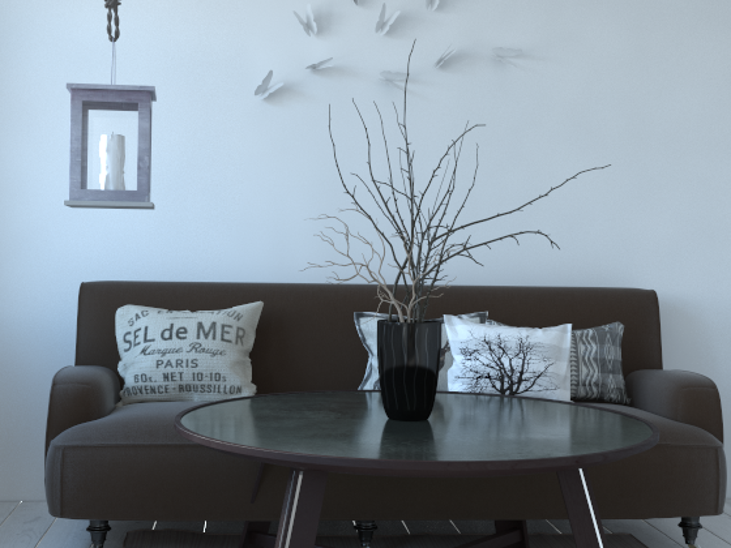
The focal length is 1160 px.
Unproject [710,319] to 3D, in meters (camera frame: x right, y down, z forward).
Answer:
(1.37, 0.18, 4.61)

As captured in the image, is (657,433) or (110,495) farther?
(110,495)

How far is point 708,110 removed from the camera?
4.59m

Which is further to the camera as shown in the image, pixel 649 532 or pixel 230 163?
pixel 230 163

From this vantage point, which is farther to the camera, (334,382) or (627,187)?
(627,187)

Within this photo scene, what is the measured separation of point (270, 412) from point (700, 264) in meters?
2.12

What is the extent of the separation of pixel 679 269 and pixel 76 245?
235 cm

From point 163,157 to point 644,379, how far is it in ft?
6.39

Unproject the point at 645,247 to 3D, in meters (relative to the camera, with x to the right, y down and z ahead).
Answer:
(1.10, -0.11, 4.58)

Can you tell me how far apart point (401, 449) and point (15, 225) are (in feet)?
7.28

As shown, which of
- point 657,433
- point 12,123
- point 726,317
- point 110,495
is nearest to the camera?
point 657,433

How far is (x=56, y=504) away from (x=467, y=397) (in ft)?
4.27

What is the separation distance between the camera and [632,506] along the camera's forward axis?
3.58 meters

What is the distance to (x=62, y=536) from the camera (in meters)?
3.83

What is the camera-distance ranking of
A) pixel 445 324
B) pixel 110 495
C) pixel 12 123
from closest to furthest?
1. pixel 110 495
2. pixel 445 324
3. pixel 12 123

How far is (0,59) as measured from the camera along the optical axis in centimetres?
431

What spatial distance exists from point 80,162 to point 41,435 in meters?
1.69

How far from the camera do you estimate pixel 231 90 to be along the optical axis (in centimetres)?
440

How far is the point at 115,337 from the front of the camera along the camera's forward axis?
162 inches

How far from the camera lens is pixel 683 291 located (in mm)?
4597

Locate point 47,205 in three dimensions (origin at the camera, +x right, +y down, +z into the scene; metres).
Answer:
(-1.20, -0.26, 4.34)

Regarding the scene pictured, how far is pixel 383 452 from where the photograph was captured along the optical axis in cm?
267

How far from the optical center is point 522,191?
452cm
